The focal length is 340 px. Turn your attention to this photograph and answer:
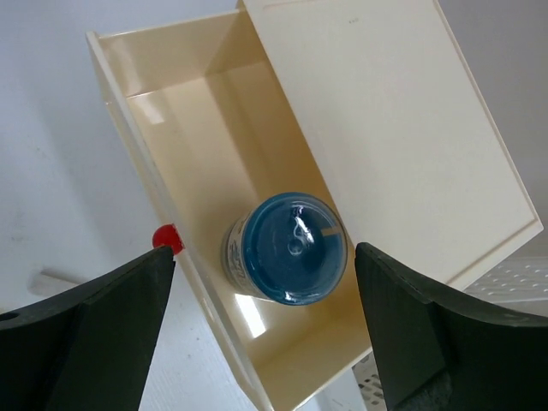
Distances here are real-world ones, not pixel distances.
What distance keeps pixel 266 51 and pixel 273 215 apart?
99 mm

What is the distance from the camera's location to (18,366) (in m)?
0.060

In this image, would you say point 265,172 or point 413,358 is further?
point 265,172

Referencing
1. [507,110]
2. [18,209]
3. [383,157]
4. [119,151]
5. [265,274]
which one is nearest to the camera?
[265,274]

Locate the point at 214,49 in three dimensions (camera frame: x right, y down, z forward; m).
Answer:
(-0.043, -0.110, 0.234)

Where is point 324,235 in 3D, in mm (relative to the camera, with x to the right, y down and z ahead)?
(27, 16, 189)

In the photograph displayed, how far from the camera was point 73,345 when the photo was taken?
76mm

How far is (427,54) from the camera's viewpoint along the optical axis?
0.254 meters

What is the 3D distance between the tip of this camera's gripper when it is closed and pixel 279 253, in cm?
3.1

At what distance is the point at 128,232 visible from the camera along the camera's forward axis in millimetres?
377

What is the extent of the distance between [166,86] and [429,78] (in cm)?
19.6

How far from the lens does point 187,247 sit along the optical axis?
0.184m

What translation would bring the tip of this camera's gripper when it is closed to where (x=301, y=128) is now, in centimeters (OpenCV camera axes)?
(2.1, -6.6, 5.3)

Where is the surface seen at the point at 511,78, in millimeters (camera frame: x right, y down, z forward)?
(291, -160, 413)

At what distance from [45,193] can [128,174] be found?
0.085 metres

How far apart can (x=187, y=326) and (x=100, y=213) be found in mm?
159

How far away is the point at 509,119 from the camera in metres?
0.432

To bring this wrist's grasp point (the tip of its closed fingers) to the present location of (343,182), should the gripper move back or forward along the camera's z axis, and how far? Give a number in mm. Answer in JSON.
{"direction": "forward", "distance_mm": 57}

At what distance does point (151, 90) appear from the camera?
249 mm

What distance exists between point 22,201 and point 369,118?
0.349m

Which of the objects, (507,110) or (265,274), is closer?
(265,274)

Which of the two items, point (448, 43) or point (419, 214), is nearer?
point (419, 214)

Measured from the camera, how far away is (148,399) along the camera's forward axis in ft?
1.163

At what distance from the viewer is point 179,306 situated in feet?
1.255

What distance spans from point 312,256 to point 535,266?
330 millimetres

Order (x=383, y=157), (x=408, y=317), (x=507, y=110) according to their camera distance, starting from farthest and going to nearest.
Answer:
(x=507, y=110) > (x=383, y=157) > (x=408, y=317)

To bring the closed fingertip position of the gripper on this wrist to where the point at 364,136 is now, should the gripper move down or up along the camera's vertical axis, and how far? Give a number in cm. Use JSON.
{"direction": "up", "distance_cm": 6.5}
